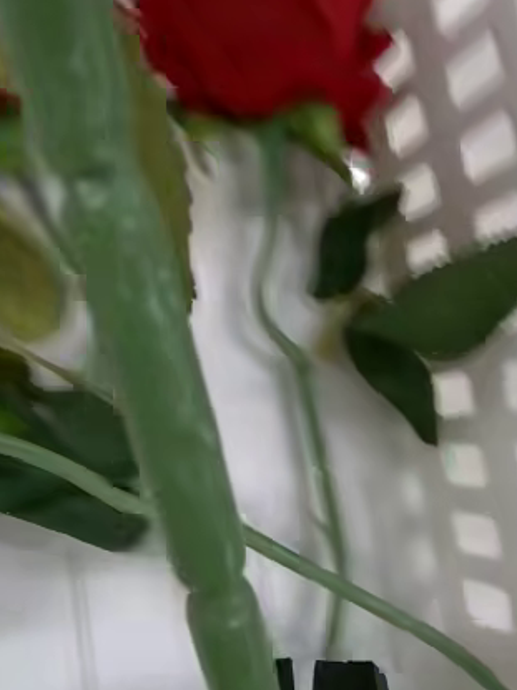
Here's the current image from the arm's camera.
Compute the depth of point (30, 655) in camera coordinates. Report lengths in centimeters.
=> 20.0 cm
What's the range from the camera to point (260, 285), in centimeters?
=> 23.8 cm
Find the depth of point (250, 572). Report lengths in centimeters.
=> 22.2 cm
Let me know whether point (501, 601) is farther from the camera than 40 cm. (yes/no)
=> no
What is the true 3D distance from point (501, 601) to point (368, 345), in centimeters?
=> 9.8 cm
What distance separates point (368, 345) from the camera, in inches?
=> 8.7 in
